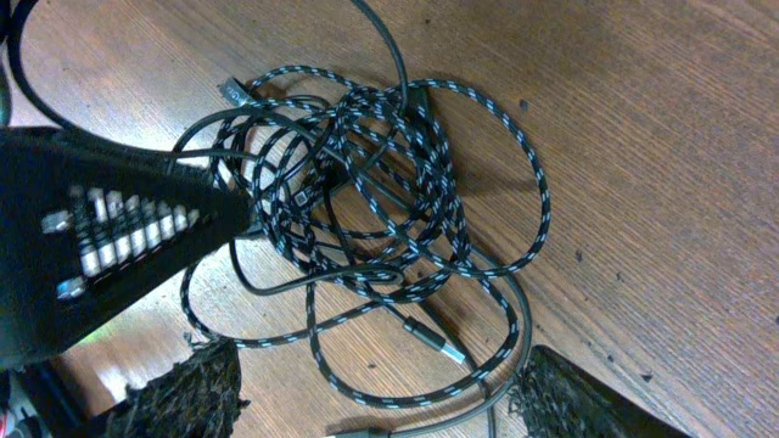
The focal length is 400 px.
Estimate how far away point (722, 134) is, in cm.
17.0
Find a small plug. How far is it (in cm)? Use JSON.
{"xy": [415, 327], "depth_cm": 22.0}
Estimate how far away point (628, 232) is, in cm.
18.5
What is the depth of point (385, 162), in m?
0.229
